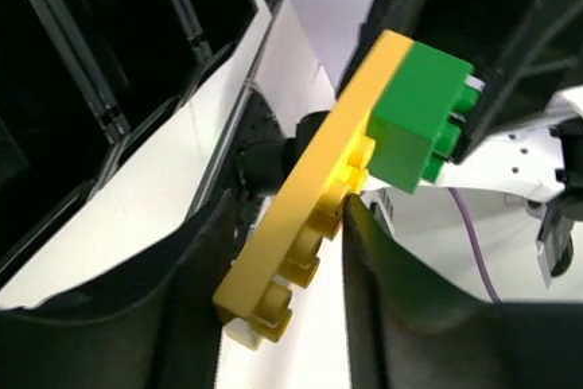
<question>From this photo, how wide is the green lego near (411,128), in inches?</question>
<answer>1.0</answer>
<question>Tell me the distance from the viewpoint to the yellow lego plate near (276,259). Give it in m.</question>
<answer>0.117</answer>
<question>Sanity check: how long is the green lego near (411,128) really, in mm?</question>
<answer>41</answer>
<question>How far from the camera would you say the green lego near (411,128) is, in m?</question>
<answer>0.140</answer>
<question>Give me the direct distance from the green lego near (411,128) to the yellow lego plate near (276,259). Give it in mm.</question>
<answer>51</answer>
